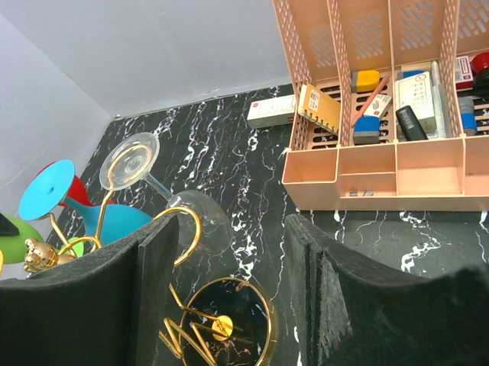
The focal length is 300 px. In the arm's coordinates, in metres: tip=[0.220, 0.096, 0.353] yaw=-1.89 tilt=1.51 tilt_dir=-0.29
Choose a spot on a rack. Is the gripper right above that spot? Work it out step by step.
Rack: at (319, 154)
Going straight down, the gripper lands at: (343, 331)
Gap right in the image ≈ 0.024 m (measured parallel to the ground, though from here the point appears left of the landing spot)
Gap up in the image ≈ 0.245 m
Image right, in the arm's axes = (cos(yaw), sin(yaw)) = (cos(-1.89), sin(-1.89)) = (-0.314, -0.949)
Image up, in the arm's axes = (-sin(yaw), cos(yaw)) = (0.949, -0.314)
Move = gap right × image right + gap up × image up = 0.024 × (-0.314, -0.949) + 0.245 × (0.949, -0.314) = (0.225, -0.100) m
New position = tip + move = (0.220, 0.096) + (0.225, -0.100) = (0.445, -0.004) m
Distance to move = √(0.225² + (-0.100)²) = 0.246 m
Lined up (within 0.02 m)? 0.246 ≥ 0.02, so no
